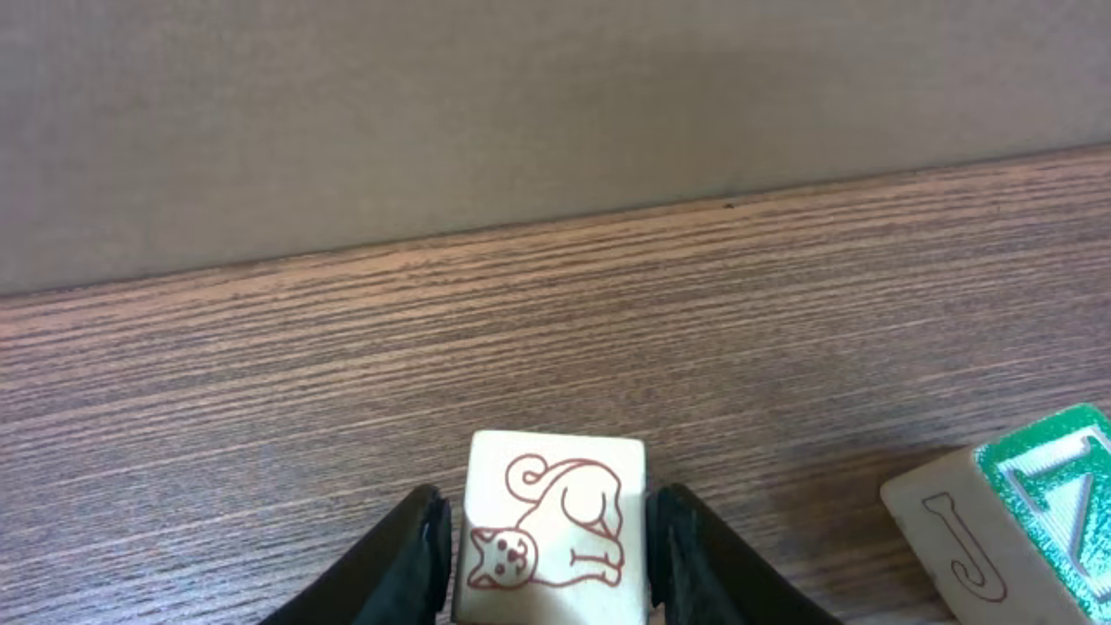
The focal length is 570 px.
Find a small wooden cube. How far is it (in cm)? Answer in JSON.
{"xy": [552, 566], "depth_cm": 8.7}
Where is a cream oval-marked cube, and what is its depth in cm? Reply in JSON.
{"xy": [1000, 511], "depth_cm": 9.7}
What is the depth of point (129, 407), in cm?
13.4
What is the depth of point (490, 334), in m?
0.147
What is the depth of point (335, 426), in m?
0.134
